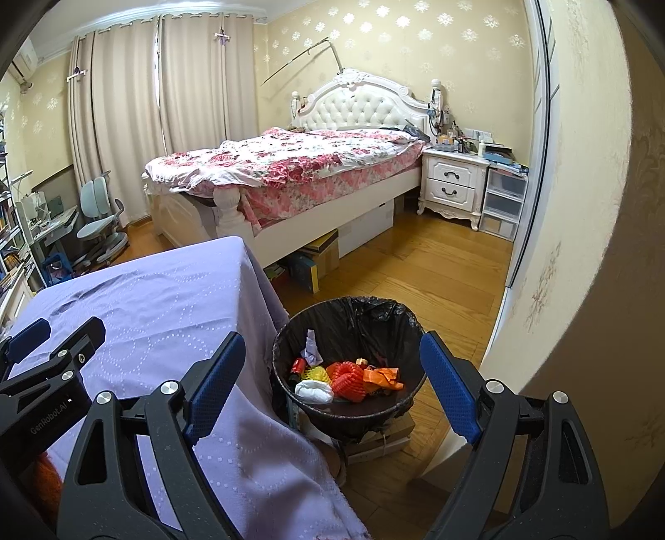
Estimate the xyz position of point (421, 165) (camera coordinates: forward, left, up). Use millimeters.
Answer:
(1863, -702, 827)

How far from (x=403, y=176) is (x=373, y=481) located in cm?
175.1

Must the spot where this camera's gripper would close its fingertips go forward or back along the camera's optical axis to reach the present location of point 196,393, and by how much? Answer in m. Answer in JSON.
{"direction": "back", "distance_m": 0.062}

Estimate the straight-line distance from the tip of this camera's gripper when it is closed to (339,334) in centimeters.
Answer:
38.8

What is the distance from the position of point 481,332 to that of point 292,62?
350.8 cm

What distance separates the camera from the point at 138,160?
6.659ft

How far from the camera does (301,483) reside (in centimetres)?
20.9

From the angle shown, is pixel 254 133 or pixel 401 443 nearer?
pixel 401 443

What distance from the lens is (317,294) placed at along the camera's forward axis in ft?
4.098

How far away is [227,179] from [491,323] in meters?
1.217

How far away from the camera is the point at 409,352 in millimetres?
432

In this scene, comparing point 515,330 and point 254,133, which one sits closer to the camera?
point 515,330

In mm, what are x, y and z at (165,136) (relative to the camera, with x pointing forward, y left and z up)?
(2172, 1922, 1513)

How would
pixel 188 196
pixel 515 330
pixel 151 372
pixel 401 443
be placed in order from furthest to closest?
1. pixel 188 196
2. pixel 401 443
3. pixel 515 330
4. pixel 151 372

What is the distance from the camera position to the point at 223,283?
359 millimetres

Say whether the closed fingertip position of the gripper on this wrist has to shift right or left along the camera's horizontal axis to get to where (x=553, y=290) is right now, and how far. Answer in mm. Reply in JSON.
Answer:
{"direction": "right", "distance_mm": 266}

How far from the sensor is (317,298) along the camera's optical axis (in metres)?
1.223

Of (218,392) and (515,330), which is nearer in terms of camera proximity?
(218,392)

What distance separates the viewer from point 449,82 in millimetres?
1639

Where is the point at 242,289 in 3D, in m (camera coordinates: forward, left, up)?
(0.368, 0.137, -0.032)

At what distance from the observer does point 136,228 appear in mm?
2281

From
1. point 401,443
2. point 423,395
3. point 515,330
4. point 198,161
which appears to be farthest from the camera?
point 198,161

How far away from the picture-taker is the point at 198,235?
1.124 meters

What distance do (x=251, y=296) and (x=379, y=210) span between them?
134.3cm

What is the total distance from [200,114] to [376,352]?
3.251 m

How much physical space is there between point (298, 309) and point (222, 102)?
2.927m

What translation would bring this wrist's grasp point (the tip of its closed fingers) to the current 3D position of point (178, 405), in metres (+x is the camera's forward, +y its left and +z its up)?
(-0.068, 0.050, -0.007)
